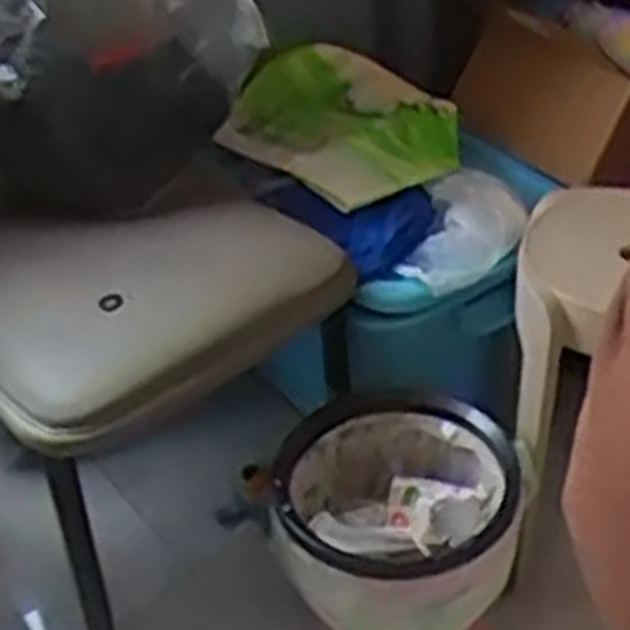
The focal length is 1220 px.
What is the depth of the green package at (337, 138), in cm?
167.5
